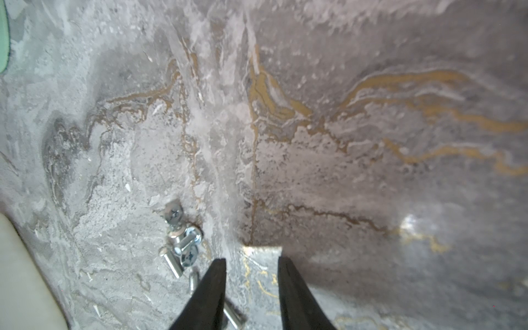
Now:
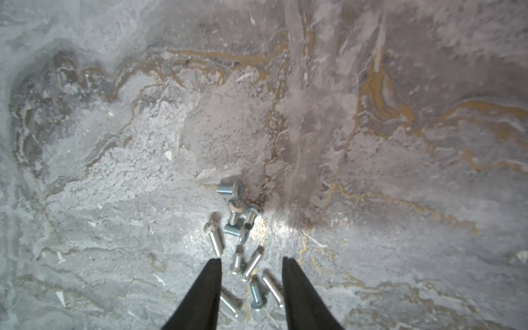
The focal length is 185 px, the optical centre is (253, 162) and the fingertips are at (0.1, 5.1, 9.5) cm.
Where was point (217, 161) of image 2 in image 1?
[159, 188]
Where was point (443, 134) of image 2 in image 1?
[351, 125]
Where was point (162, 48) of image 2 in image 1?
[103, 100]
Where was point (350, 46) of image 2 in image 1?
[227, 55]
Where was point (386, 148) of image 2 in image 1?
[293, 154]
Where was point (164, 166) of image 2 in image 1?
[127, 197]
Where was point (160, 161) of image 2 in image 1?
[124, 193]
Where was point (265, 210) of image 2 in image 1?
[205, 232]
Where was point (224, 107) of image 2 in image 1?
[151, 139]
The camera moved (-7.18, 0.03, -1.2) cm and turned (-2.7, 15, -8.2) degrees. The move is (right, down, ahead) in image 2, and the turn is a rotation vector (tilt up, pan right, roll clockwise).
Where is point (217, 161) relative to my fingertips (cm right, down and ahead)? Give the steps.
In image 1: (159, 188)
Lens distortion: small
With the camera's turn undone = (159, 188) rotated by (2.7, -15, 8.2) degrees = (85, 163)
Disparity in x = 85 - 217 = -132 px
Pixels from centre = 85 - 253 = -168 px
Depth = (focal length * move right - pixels from centre * move ahead) / disparity = (185 * (-7.18) - (-168) * (-1.2)) / (-132) = (-1328.3 - 201.6) / (-132) = -1529.9 / (-132) = 11.6 cm
Right of the camera = (x - centre x) * depth / focal length = (217 - 253) * 11.6 / 185 = -2.3 cm
Down from the camera = (y - centre y) * depth / focal length = (161 - 162) * 11.6 / 185 = -0.1 cm
From the fingertips = (right, down, depth) - fingertips = (-2.3, -0.1, 11.6) - (0.1, 5.1, 9.5) = (-2.4, -5.2, 2.1) cm
Would the fingertips close on that exact spot? no
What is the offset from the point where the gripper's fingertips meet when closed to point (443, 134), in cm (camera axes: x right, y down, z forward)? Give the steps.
In image 1: (351, 125)
Lens distortion: small
With the camera's turn undone = (351, 125) rotated by (2.7, -15, 8.2) degrees = (300, 130)
Disparity in x = 300 - 443 = -143 px
Pixels from centre = 300 - 253 = 47 px
Depth = (focal length * move right - pixels from centre * move ahead) / disparity = (185 * (-7.18) - 47 * (-1.2)) / (-143) = (-1328.3 - (-56.4)) / (-143) = -1271.9 / (-143) = 8.9 cm
Right of the camera = (x - centre x) * depth / focal length = (443 - 253) * 8.9 / 185 = 9.1 cm
Down from the camera = (y - centre y) * depth / focal length = (134 - 162) * 8.9 / 185 = -1.3 cm
From the fingertips = (right, down, depth) - fingertips = (9.1, -1.3, 8.9) - (0.1, 5.1, 9.5) = (9.0, -6.4, -0.6) cm
Would the fingertips close on that exact spot? no
